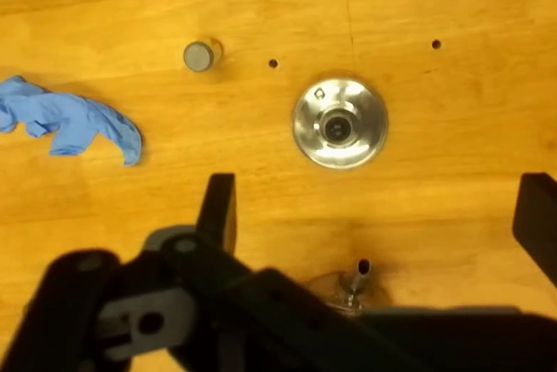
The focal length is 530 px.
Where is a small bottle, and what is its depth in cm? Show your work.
Location: (203, 52)
Endpoints: (184, 61), (222, 48)
Size in the image = √((222 − 184)² + (61 − 48)²) = 40 px
Real size ≈ 3.9 cm
Depth = focal length × real size ÷ size in the image = 530 × 3.9 ÷ 40 = 51.7 cm
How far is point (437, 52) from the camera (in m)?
0.51
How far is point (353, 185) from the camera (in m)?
0.55
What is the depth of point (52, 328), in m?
0.09
